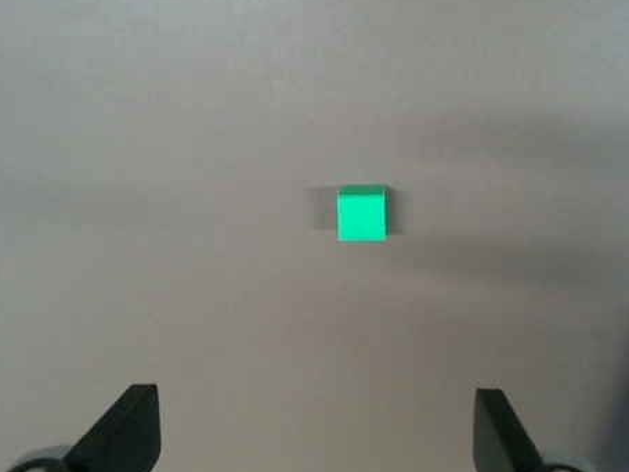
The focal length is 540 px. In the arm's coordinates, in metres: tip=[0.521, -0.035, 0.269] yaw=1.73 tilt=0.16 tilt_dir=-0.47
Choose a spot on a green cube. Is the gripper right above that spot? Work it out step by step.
Green cube: pixel (361, 202)
Going straight down, the gripper lands at: (366, 236)
Offset right in the picture ≈ -0.003 m
Offset up in the picture ≈ 0.025 m
Picture right, in the arm's axes = (cos(yaw), sin(yaw)) = (cos(1.73), sin(1.73)) = (-0.159, 0.987)
Picture up, in the arm's axes = (-sin(yaw), cos(yaw)) = (-0.987, -0.159)
Move = offset right × picture right + offset up × picture up = -0.003 × (-0.159, 0.987) + 0.025 × (-0.987, -0.159) = (-0.024, -0.007) m
Goal = tip + move = (0.521, -0.035) + (-0.024, -0.007) = (0.497, -0.042) m
Distance to move = √((-0.024)² + (-0.007)²) = 0.025 m
Lined up (within 0.02 m)? 0.025 ≥ 0.02, so no
